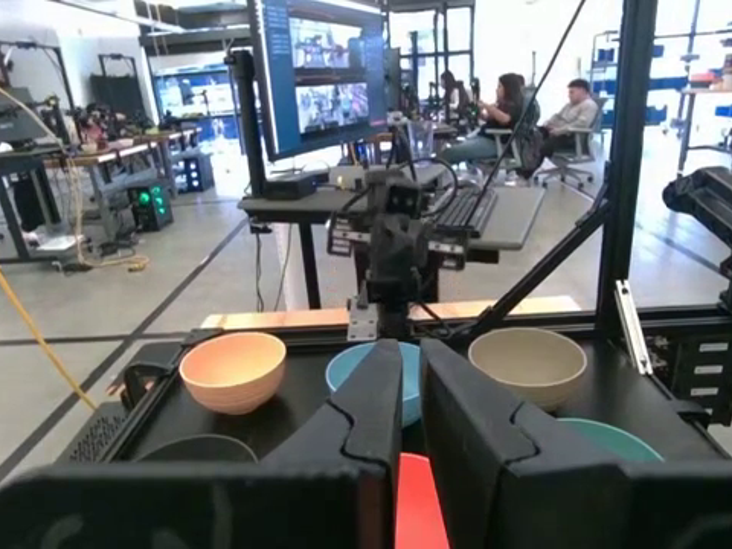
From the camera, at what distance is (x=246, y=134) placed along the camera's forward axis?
132.4 centimetres

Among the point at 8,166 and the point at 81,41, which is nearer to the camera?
the point at 8,166

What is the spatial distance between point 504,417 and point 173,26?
252.37 inches

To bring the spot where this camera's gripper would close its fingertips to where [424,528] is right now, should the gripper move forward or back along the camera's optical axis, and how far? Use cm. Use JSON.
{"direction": "forward", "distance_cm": 36.0}

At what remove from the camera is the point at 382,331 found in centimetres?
86.6

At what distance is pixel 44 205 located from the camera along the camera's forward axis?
4.580 meters

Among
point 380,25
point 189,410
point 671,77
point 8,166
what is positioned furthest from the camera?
point 671,77

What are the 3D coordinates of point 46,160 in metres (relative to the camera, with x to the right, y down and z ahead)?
(-2.808, -0.998, 4.306)

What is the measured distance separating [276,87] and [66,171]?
4.316 metres

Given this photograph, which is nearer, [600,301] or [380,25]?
[600,301]

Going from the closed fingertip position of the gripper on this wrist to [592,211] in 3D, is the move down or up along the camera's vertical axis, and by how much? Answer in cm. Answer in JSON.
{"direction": "up", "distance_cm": 12.2}

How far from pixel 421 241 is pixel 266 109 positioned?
78.0cm

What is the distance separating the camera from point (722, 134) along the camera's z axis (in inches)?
171.94

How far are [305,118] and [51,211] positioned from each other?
4.297 meters

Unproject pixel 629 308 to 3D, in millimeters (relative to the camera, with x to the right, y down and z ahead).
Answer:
(424, 56, 791)

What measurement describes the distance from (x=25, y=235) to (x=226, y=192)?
248.3 cm

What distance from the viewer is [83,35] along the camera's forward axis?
202.69 inches

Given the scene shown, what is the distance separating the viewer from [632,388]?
69.6 cm

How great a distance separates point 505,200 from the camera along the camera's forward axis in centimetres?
150.9

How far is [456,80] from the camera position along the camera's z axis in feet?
15.743

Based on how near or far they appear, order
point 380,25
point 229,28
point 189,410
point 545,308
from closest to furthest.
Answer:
point 189,410 < point 545,308 < point 380,25 < point 229,28

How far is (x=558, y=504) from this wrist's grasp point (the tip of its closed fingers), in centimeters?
6.4

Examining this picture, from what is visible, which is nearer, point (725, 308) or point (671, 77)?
point (725, 308)

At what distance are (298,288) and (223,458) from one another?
1.826 meters

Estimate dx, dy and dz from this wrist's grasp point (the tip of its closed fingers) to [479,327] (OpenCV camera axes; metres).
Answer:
(0.186, 0.071, 0.743)

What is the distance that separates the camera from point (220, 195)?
6398 mm

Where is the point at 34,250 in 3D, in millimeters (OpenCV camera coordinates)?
(-2973, -211, 4384)
